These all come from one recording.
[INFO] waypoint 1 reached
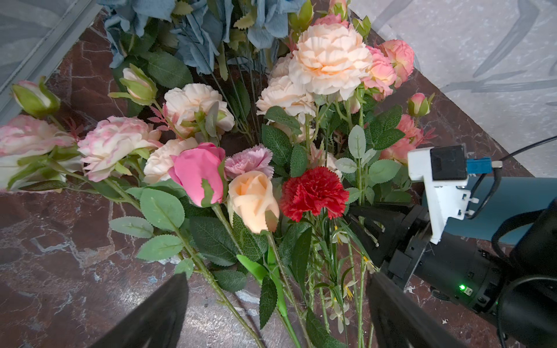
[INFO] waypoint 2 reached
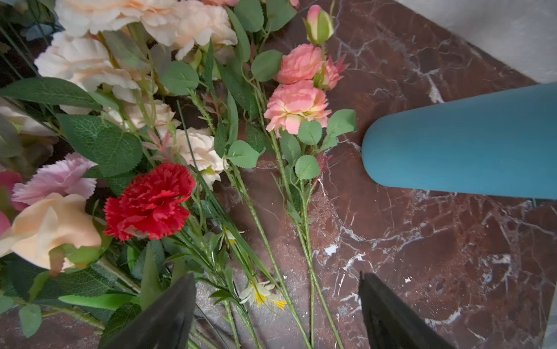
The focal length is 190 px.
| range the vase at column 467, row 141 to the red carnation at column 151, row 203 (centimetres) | 26.1 |
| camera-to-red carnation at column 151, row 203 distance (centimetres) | 14.4 |
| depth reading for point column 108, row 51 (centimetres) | 15.3 |
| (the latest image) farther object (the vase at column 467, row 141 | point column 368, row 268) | point column 368, row 268 |
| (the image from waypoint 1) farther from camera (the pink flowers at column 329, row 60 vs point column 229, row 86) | point column 229, row 86 |
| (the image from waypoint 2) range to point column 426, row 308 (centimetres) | 34.3 |
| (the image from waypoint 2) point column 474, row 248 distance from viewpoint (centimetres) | 36.4 |
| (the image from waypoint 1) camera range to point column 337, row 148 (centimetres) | 29.1 |
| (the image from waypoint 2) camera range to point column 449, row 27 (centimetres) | 32.9 |
